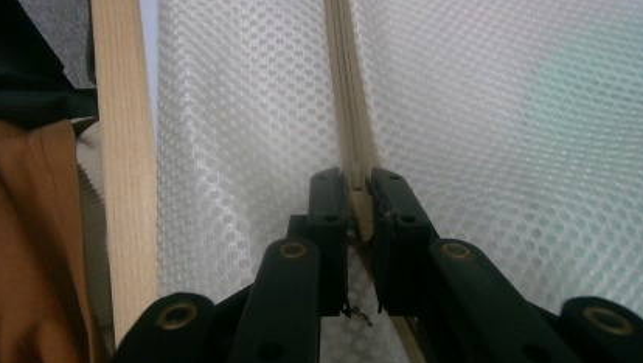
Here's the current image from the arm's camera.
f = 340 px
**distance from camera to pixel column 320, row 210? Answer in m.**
0.080

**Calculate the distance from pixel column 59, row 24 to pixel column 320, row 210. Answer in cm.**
102.6

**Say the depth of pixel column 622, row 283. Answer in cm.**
9.3

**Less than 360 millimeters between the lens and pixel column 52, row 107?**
yes

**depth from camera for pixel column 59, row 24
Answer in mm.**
800

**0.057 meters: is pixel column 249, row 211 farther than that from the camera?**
yes

